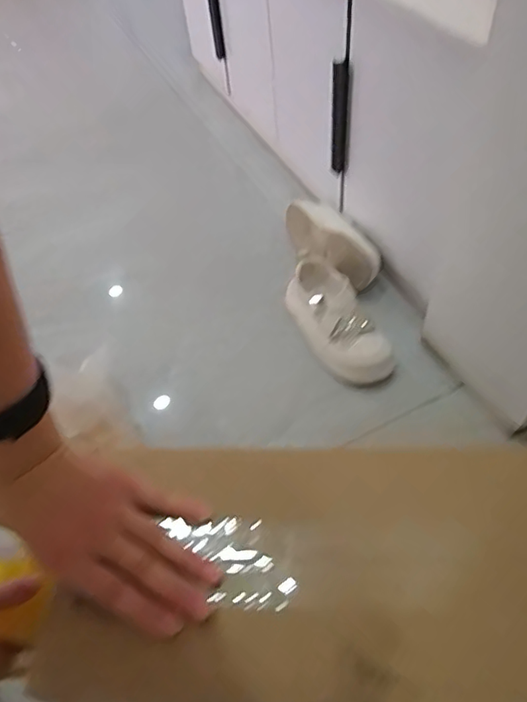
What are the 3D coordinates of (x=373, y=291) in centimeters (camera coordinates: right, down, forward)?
(21.3, -11.7, 101.1)

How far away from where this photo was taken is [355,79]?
0.811 meters

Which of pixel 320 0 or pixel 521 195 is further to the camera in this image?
pixel 320 0

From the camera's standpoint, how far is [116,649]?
0.639 meters

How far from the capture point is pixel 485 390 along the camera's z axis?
2.715ft

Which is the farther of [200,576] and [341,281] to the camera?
[341,281]

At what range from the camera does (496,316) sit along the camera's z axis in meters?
0.822

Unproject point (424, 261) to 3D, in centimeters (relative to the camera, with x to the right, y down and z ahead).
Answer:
(27.8, -15.5, 90.2)

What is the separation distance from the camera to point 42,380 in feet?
1.188

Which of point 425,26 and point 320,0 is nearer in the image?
point 425,26

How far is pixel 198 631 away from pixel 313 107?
3.006 ft

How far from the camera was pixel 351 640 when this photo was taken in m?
0.323

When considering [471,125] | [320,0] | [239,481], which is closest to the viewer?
[239,481]

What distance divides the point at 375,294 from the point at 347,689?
0.779 metres

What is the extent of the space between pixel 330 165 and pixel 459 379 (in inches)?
18.21

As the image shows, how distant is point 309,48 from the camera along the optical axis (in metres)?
0.890

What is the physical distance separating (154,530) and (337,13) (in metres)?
0.775

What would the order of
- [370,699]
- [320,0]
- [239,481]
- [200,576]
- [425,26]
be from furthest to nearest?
1. [320,0]
2. [425,26]
3. [239,481]
4. [200,576]
5. [370,699]

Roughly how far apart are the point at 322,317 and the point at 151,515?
56.8 centimetres

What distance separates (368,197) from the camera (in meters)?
0.933

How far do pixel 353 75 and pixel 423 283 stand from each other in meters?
0.360

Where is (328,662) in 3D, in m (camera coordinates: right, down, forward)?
(0.038, 0.181, 0.316)

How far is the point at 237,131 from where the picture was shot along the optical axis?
4.772 feet
